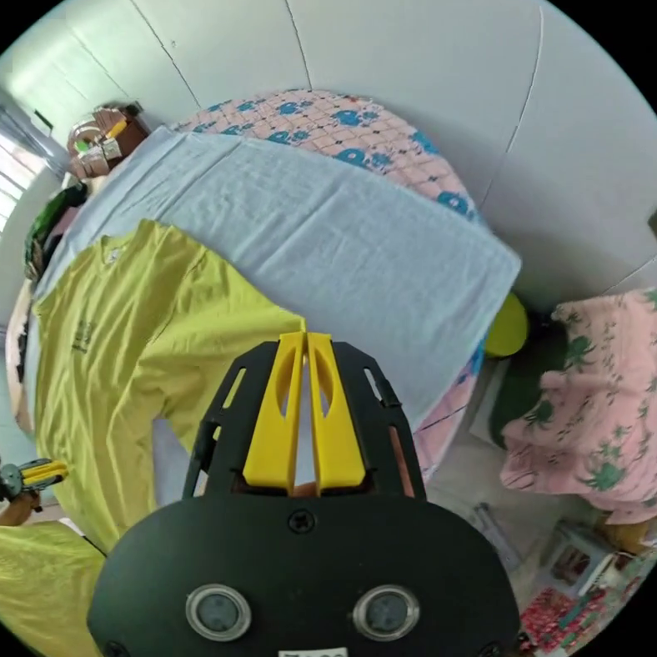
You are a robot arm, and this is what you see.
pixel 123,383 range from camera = 28.4 centimeters
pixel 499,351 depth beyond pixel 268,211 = 45.1 centimeters
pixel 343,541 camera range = 3.8 centimeters
